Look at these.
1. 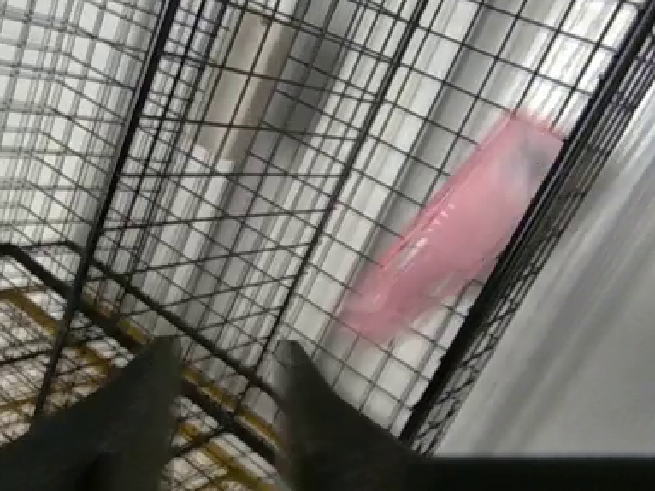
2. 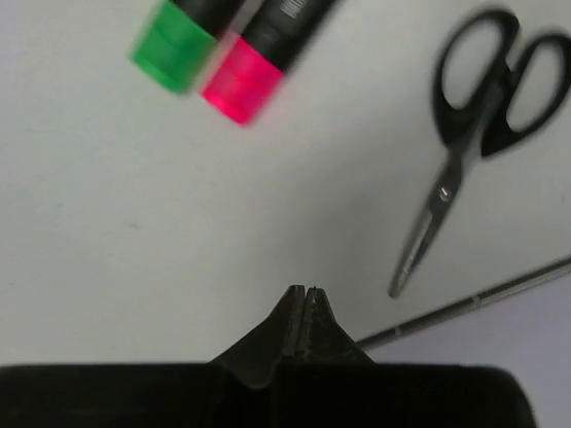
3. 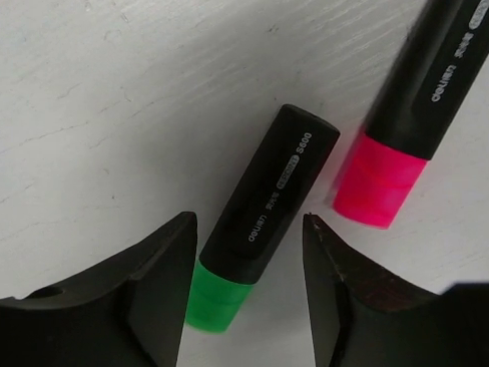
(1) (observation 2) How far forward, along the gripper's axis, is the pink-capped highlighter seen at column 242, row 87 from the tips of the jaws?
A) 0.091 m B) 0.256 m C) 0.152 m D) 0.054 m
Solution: A
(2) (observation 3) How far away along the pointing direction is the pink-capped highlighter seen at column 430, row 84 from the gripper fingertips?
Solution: 0.025 m
